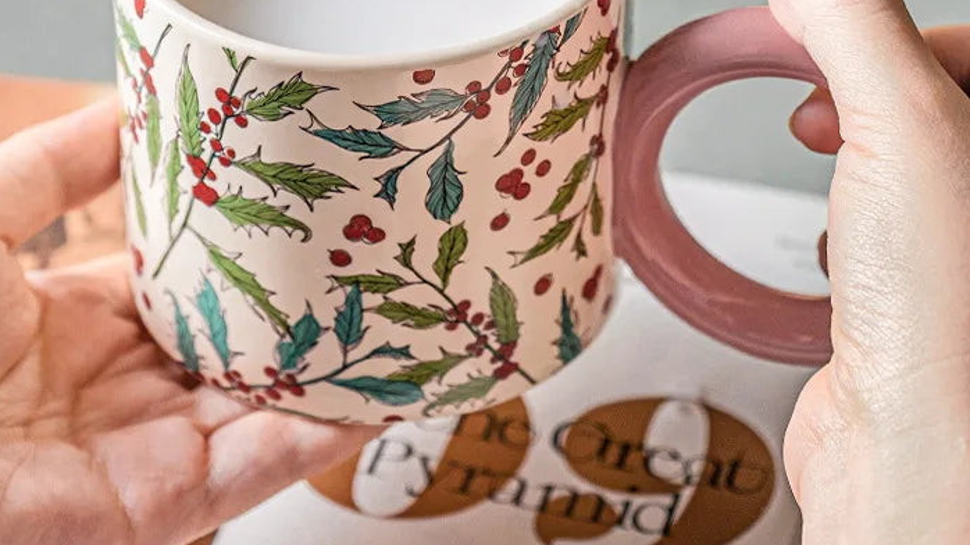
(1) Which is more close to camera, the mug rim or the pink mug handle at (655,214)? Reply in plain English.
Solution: The mug rim is closer to the camera.
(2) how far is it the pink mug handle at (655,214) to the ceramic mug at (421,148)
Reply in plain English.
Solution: The distance is about 0.066m.
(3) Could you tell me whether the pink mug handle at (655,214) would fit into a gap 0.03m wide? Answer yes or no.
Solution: No.
